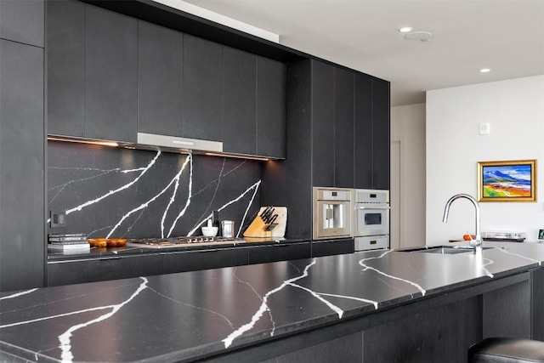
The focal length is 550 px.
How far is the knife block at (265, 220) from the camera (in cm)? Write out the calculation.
Endpoints: (243, 232), (285, 232)
Actual size ≈ 38.4 cm
Apparent size = 285 − 243 = 42 px
Distance from the camera = focal length × actual size ÷ apparent size = 550 × 38.4 ÷ 42 = 502.9 cm
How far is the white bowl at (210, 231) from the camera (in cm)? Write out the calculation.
Endpoints: (201, 231), (218, 231)
Actual size ≈ 14.3 cm
Apparent size = 218 − 201 = 17 px
Distance from the camera = focal length × actual size ÷ apparent size = 550 × 14.3 ÷ 17 = 462.6 cm
